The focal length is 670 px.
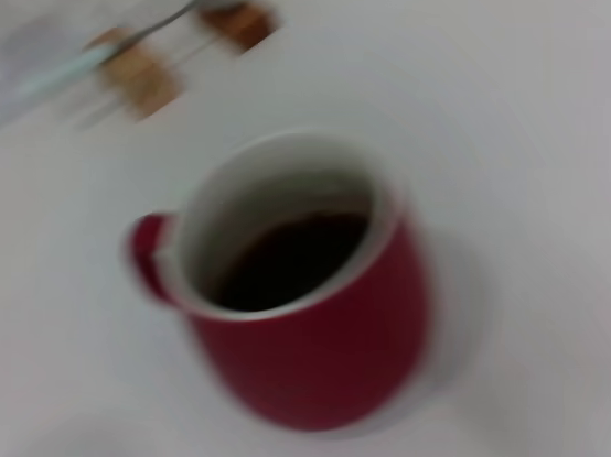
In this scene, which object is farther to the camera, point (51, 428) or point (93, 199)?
point (93, 199)

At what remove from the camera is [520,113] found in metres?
0.334

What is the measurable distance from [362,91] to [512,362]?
18.0cm

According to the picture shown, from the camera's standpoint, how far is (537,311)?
27.0cm

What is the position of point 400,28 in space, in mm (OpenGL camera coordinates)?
(57, 120, -400)

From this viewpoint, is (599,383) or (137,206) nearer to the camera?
(599,383)

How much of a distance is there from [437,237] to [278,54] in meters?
0.178

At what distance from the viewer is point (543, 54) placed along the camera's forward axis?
1.162 feet

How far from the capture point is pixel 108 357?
311 millimetres

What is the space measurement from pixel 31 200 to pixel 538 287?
286 millimetres

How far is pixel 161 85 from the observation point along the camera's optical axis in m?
0.409

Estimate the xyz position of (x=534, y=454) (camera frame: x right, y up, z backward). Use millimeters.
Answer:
(80, -79, -237)

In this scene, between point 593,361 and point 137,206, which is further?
point 137,206

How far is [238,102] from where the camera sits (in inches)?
15.70

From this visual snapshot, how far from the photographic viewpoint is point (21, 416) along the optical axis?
0.304 metres

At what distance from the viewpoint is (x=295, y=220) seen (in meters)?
0.263

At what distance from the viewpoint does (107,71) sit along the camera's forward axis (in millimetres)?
406

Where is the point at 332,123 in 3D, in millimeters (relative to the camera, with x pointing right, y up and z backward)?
(15, 58, -367)

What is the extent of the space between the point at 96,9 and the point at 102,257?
0.249 m

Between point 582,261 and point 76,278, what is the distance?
0.243 m

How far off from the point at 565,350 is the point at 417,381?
0.057 meters
